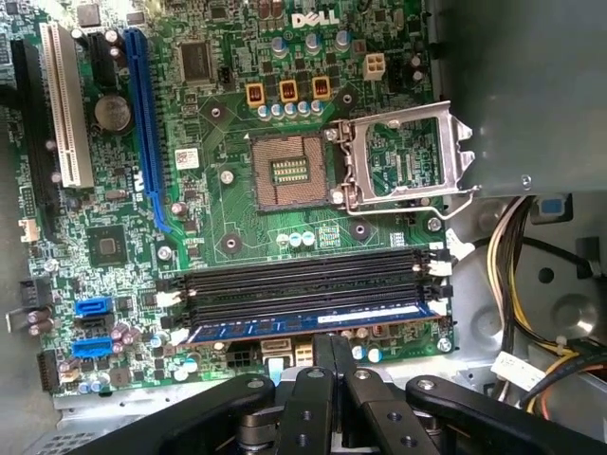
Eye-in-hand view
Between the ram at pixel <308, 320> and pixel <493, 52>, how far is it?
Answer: 15.9 cm
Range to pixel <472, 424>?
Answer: 9.2 cm
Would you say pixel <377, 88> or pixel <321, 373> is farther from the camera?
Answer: Pixel <377, 88>
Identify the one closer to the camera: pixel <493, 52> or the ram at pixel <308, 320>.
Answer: Pixel <493, 52>
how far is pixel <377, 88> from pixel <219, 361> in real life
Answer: 18.5 cm
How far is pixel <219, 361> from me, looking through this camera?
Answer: 22.3 cm
